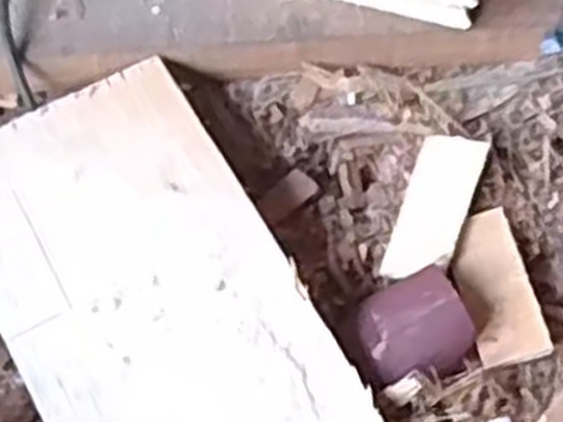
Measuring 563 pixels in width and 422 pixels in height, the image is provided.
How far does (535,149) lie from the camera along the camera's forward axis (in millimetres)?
643

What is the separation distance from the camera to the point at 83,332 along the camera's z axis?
1.811 feet

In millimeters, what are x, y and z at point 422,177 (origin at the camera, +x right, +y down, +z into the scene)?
(85, -19, 622)

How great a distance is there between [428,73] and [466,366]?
0.654ft

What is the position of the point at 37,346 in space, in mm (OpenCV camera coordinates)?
(-132, 73, 547)

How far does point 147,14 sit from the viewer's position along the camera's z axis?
25.47 inches

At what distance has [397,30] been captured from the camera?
2.132 feet

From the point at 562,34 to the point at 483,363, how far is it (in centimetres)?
20.2

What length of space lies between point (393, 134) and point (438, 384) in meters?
0.17

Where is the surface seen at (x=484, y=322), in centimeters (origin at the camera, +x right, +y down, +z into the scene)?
(11.4, 6.3, 57.4)

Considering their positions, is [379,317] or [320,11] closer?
[379,317]

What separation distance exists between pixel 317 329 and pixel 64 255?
0.15 m

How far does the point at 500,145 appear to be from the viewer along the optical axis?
0.65m

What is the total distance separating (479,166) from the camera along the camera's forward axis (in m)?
0.62

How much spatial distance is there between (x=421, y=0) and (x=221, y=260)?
205 mm

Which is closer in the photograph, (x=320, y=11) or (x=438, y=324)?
(x=438, y=324)

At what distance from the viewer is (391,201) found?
0.63m

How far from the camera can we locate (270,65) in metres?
0.65

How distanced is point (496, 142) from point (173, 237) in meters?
0.21

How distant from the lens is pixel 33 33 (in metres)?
0.63
